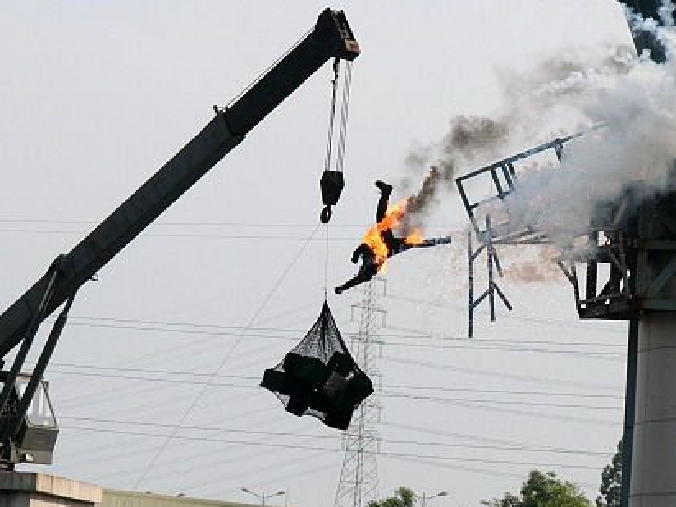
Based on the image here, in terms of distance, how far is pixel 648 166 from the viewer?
47.7 m

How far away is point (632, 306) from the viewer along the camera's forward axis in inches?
1926

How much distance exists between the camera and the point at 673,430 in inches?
1916

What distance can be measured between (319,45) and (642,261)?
340 inches

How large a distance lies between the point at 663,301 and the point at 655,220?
5.88 ft

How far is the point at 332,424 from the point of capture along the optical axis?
156 feet

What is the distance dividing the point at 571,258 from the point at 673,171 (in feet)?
11.1

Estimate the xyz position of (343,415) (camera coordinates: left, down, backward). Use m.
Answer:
(-0.12, 3.49, -47.41)

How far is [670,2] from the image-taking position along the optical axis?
48.9 m

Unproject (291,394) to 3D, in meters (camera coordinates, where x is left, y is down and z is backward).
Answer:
(1.00, 3.03, -47.44)

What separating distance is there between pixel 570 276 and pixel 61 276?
479 inches

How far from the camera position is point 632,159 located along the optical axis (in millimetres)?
47695

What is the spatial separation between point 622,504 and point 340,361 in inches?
326

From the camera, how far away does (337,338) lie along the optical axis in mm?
47011

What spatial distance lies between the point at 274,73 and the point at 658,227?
9.29m

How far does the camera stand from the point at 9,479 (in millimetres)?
49325

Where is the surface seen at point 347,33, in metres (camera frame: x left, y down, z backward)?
(-0.20, -4.81, -48.25)

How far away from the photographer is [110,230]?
5236 centimetres
